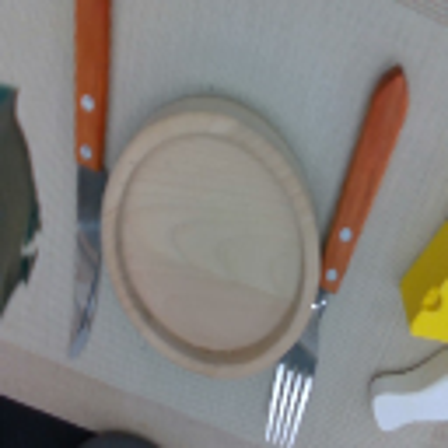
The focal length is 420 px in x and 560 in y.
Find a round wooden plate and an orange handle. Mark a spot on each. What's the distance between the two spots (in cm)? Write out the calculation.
Round wooden plate: pixel (211, 246), depth ≈ 25.3 cm
Orange handle: pixel (386, 113), depth ≈ 20.8 cm
Gap in the image plane ≈ 9.9 cm
Depth gap = 25.3 - 20.8 = 4.5 cm
Straight-line distance = √(gap in the image plane² + depth gap²) = √(9.9² + 4.5²) = 10.9 cm
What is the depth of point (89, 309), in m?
0.286
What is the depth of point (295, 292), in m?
0.255
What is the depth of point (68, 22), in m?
0.221
